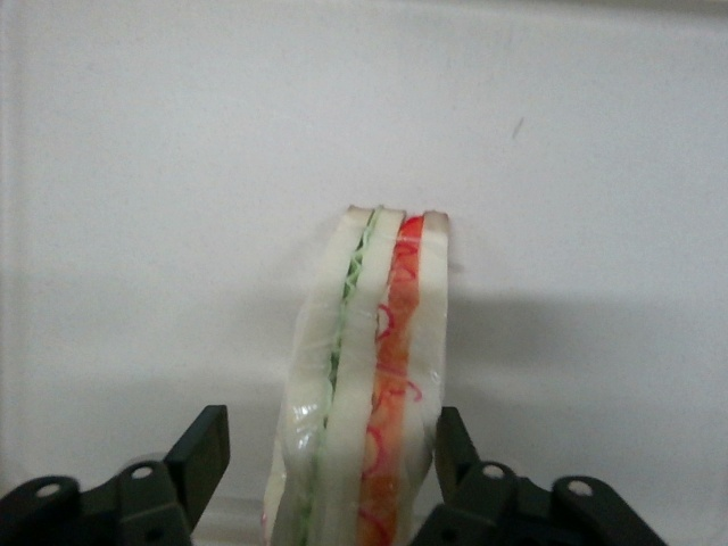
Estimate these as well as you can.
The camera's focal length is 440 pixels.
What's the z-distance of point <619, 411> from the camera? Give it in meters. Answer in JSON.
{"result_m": 0.211}
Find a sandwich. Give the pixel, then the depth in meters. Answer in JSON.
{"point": [364, 387], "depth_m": 0.141}
